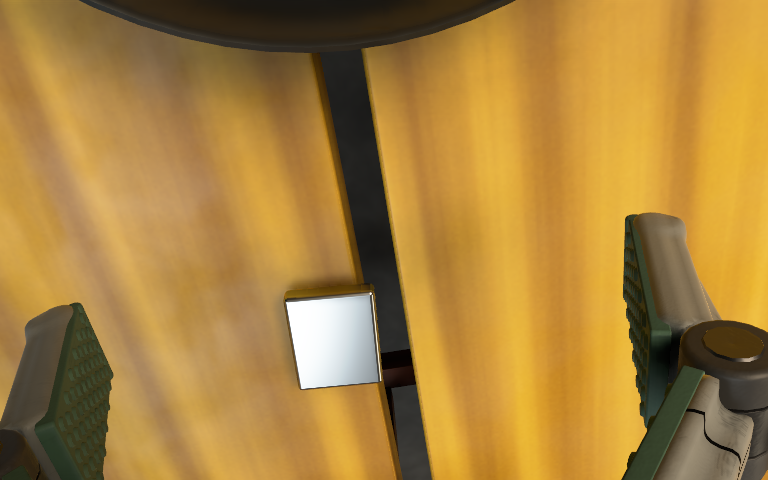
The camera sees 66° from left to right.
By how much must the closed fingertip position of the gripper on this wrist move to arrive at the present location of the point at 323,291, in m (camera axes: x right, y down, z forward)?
(-0.016, 0.005, 0.070)

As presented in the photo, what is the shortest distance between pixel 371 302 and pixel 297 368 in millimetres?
43

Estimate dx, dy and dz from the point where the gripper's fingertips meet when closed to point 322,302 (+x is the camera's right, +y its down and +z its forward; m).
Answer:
(-0.016, 0.009, 0.069)

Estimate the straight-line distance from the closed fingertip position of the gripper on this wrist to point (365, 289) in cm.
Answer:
7.0

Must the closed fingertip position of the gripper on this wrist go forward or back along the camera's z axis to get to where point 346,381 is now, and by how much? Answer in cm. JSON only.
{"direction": "forward", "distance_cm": 8.6}

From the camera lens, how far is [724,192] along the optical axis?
0.733 ft

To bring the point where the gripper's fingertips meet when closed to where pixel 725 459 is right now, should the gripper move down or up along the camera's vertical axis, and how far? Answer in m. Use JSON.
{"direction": "down", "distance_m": 0.018}

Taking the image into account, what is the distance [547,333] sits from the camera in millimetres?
248

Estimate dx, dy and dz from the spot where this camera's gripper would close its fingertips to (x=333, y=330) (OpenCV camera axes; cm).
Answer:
(-1.3, 2.0, 7.5)

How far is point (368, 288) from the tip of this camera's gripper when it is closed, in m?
0.070

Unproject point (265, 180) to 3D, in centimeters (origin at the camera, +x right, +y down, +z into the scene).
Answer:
(-4.2, -2.1, 21.2)

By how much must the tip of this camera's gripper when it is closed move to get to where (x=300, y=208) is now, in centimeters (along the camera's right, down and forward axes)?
(-2.4, -2.7, 6.0)

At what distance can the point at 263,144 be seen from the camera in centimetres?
20.6

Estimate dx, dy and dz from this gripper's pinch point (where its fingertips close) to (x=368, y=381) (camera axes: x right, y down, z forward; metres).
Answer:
(0.001, 0.043, 0.087)

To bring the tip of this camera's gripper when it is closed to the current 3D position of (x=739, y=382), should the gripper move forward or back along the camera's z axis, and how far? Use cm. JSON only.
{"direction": "back", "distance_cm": 6.3}

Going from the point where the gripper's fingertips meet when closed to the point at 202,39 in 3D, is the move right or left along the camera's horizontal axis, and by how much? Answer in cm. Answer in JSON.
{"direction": "left", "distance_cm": 3.8}

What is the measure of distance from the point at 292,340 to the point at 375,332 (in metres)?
0.033

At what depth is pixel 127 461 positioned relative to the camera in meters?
0.267

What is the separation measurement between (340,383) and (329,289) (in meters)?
0.042

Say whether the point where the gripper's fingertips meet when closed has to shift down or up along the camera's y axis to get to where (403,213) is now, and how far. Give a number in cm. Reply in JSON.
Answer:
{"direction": "up", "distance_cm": 2.5}
